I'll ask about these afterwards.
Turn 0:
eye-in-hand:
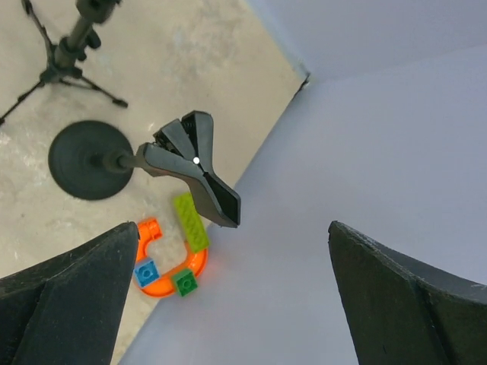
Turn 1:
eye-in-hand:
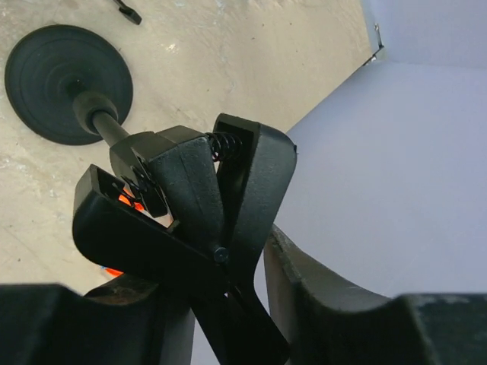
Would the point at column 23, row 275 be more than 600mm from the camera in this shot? No
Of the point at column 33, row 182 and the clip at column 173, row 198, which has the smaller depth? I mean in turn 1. The clip at column 173, row 198
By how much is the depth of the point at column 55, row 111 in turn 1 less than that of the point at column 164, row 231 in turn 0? 218mm
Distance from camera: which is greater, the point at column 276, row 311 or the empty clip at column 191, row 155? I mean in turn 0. The point at column 276, row 311
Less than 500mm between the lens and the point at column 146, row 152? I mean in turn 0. Yes
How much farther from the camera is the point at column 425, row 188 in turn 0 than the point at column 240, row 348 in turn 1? 278mm
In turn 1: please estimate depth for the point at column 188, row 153 92mm
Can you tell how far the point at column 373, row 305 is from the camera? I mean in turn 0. 99mm
